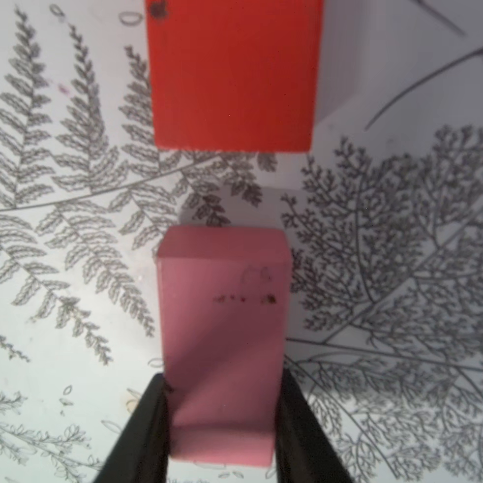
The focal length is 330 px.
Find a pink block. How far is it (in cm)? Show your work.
Pixel: (224, 270)
Edges: (162, 340), (283, 349)
Size in the image = √((283 − 162)² + (349 − 340)²) = 121 px
Real size ≈ 2.8 cm
Distance = focal length × real size / size in the image = 330 × 2.8 / 121 = 7.6 cm
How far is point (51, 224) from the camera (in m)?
0.093
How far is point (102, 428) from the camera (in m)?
0.119
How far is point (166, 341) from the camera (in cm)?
7.8
